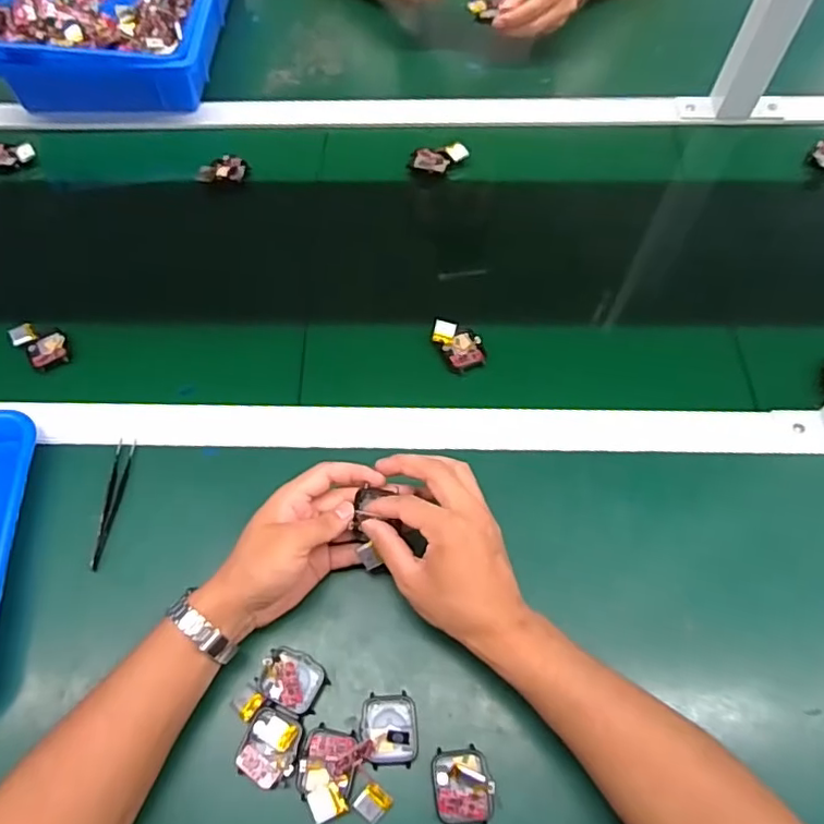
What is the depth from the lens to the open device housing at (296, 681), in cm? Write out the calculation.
Edge pixels: (262, 663), (321, 692)
Real size parallel to the image plane ~ 4.8 cm
Size in pixels = sqrt((321 - 262)**2 + (692 - 663)**2) = 66 px
Focal length ~ 610 px
Depth = focal length * real size / size in pixels = 610 * 4.8 / 66 = 44.4 cm
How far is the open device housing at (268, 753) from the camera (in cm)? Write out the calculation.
Edge pixels: (290, 714), (258, 787)
Real size parallel to the image plane ~ 5.6 cm
Size in pixels = sqrt((290 - 258)**2 + (787 - 714)**2) = 80 px
Depth = focal length * real size / size in pixels = 610 * 5.6 / 80 = 42.7 cm
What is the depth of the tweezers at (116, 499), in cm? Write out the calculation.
Edge pixels: (127, 443), (94, 572)
Real size parallel to the image plane ~ 11.1 cm
Size in pixels = sqrt((127 - 94)**2 + (572 - 443)**2) = 133 px
Depth = focal length * real size / size in pixels = 610 * 11.1 / 133 = 50.9 cm
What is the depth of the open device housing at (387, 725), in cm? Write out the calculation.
Edge pixels: (387, 695), (387, 766)
Real size parallel to the image plane ~ 5.0 cm
Size in pixels = 766 - 695 = 71 px
Depth = focal length * real size / size in pixels = 610 * 5.0 / 71 = 43.0 cm
